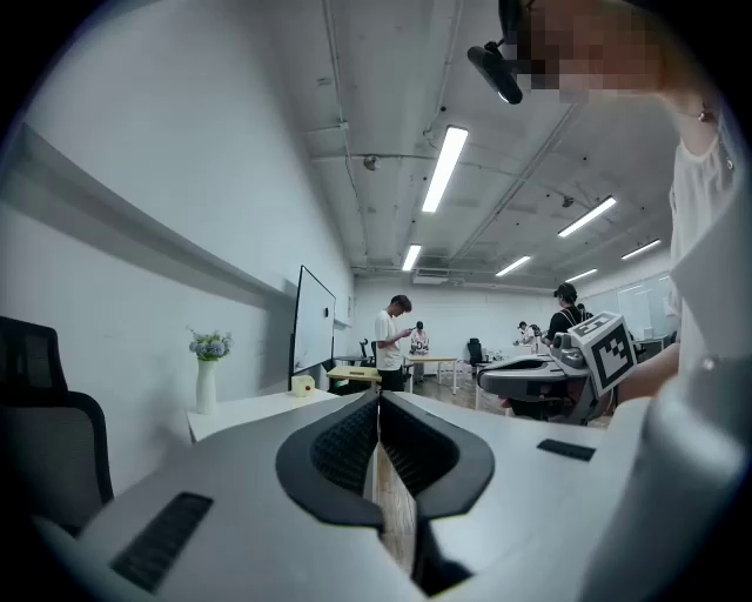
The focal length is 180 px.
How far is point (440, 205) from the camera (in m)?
3.027
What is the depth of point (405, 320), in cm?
558.6
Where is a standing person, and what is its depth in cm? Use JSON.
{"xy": [391, 341], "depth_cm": 197.7}
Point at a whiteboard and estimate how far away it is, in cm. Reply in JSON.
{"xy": [313, 323], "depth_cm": 178.7}
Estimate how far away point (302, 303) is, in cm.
151.1
